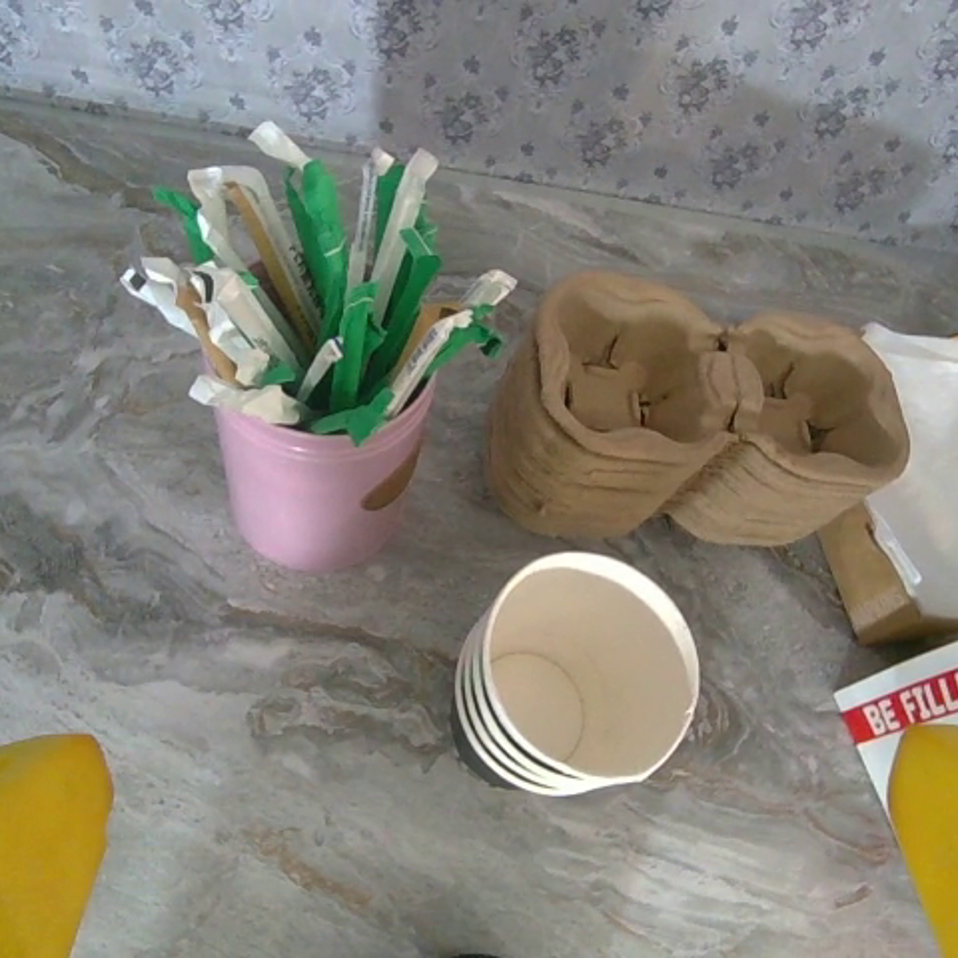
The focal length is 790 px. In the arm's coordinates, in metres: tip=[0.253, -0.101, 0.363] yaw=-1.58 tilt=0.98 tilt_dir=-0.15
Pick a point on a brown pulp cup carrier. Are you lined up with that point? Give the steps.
Brown pulp cup carrier: at (695, 430)
Spot straight below the gripper: (347, 890)
Gap right in the image ≈ 0.151 m
Gap up in the image ≈ 0.208 m
Image right, in the arm's axes = (cos(yaw), sin(yaw)) = (cos(-1.58), sin(-1.58)) = (-0.009, -1.000)
Image up, in the arm's axes = (-sin(yaw), cos(yaw)) = (1.000, -0.009)
Move = gap right · image right + gap up · image up = 0.151 · (-0.009, -1.000) + 0.208 · (1.000, -0.009) = (0.207, -0.153) m
Target = tip + move = (0.253, -0.101) + (0.207, -0.153) = (0.460, -0.254) m
Distance to move = √(0.207² + (-0.153)²) = 0.257 m
Lined up (within 0.02 m)? 0.257 ≥ 0.02, so no
